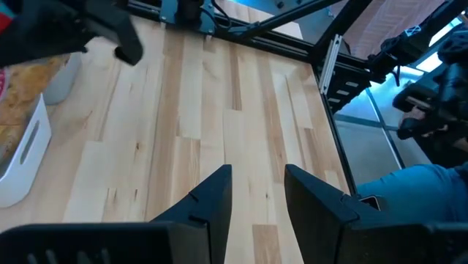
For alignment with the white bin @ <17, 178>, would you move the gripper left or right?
It's left for the white bin @ <17, 178>.
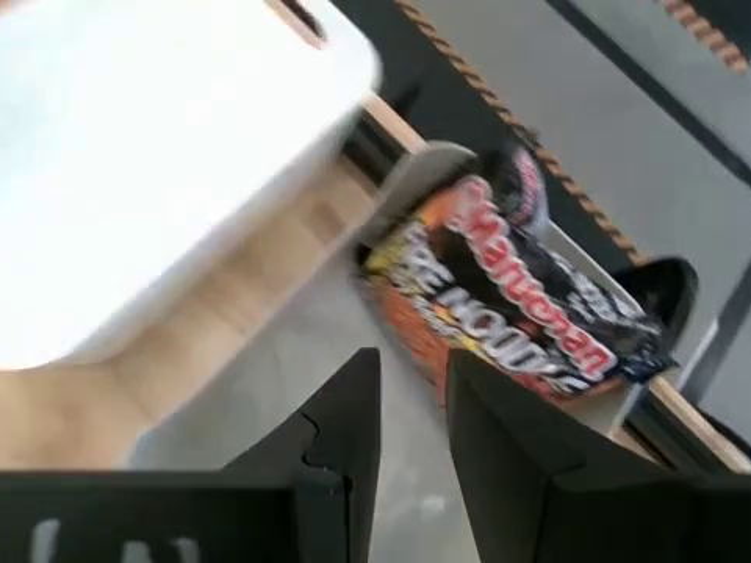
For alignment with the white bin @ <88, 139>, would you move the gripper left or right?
It's left for the white bin @ <88, 139>.
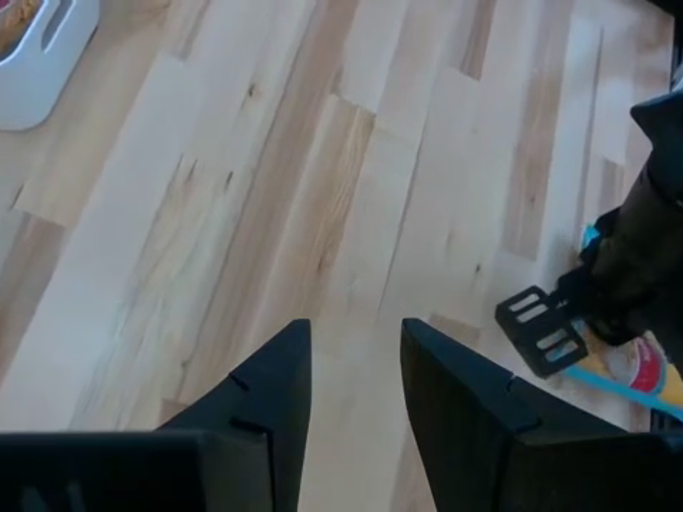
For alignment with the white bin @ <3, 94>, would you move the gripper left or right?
It's left for the white bin @ <3, 94>.
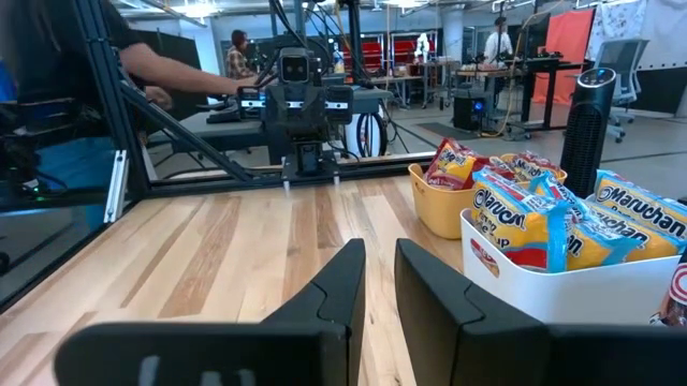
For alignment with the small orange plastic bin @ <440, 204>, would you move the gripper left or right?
It's right for the small orange plastic bin @ <440, 204>.
